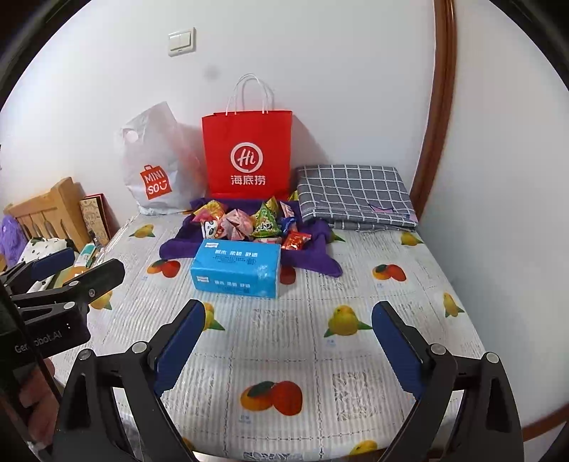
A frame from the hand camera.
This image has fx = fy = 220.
Prompt: If a slot were cut just big enough for the grey checked cloth at column 362, row 198 to pass through lying flat, could the blue box at column 226, row 267 also pass through it?
Response: Yes

Prompt: A slot cut to match the width of the grey checked cloth at column 362, row 198 is used for the blue box at column 226, row 267. Is the slot too wide or too narrow for it?
Response: Too wide

